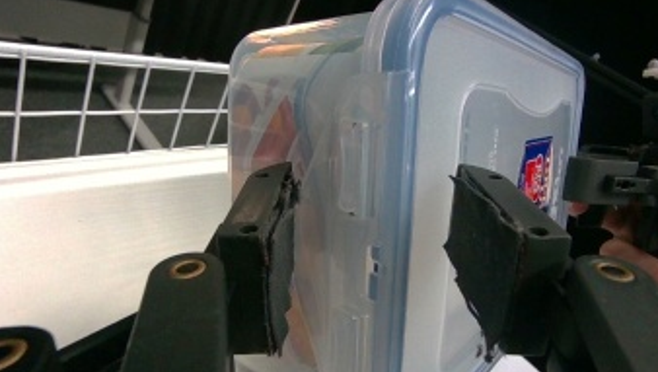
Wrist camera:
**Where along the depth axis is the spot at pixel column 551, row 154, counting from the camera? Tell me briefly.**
22.3 cm, roughly.

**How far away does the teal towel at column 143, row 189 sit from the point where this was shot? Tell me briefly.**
I can't see the teal towel here.

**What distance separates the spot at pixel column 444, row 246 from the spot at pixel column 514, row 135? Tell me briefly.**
About 9.4 cm, straight-line.

